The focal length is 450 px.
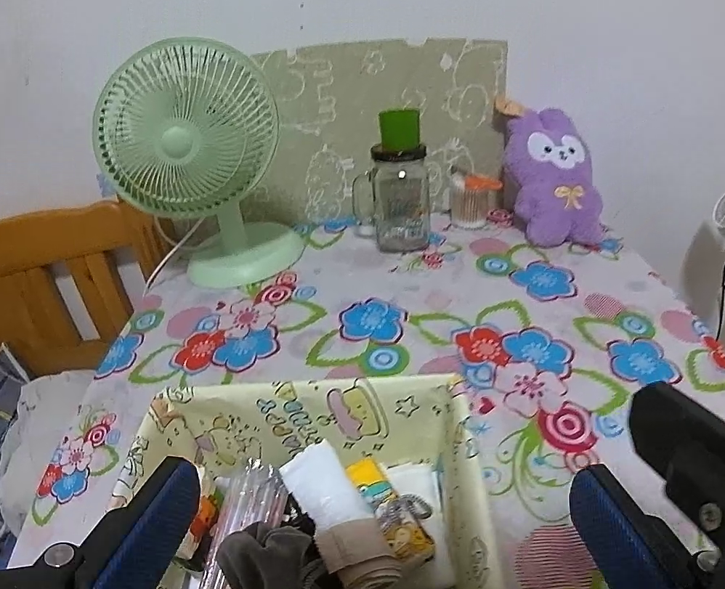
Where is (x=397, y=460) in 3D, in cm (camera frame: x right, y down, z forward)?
(2.3, 11.0, 28.2)

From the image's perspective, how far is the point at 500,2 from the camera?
54.6 cm

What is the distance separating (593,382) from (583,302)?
0.14 metres

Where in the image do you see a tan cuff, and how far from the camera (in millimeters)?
(337,515), 204 millimeters

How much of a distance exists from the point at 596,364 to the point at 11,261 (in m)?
0.98

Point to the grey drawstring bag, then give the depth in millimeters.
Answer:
[269,566], 169 millimeters

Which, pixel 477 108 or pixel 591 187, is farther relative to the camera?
pixel 477 108

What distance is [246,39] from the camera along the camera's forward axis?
1.875ft

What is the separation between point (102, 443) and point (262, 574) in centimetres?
27.7

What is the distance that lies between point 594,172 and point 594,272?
0.27 metres

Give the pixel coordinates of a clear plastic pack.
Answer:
(231, 515)

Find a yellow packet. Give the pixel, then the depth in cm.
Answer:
[369,471], 24.6 cm

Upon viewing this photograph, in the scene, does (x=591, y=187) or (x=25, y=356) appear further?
(x=25, y=356)

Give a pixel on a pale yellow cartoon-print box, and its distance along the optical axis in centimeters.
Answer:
(479, 523), 17.4 centimeters

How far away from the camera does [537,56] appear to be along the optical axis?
588 mm

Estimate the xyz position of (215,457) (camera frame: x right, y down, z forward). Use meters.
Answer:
(-0.106, 0.114, 0.291)

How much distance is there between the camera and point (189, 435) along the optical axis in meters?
0.28

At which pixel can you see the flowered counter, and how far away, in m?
[522,320], 0.453 m

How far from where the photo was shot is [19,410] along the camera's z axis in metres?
0.62

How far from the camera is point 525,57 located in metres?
0.59

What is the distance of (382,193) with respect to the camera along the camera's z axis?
0.57 metres

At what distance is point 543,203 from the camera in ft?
1.89

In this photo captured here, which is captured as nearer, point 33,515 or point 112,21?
point 33,515
